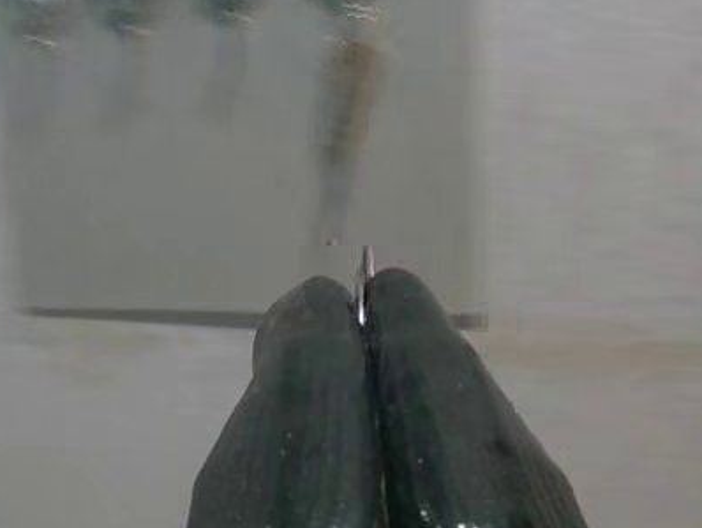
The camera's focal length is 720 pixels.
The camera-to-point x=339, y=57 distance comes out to 37.2 centimeters.
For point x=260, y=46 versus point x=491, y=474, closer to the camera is point x=491, y=474.
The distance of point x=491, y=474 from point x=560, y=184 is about 32.4 centimeters.
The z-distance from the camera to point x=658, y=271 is 36.9 centimeters.
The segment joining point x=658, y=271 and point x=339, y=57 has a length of 19.3 centimeters.
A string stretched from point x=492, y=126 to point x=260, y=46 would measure 12.9 centimeters.
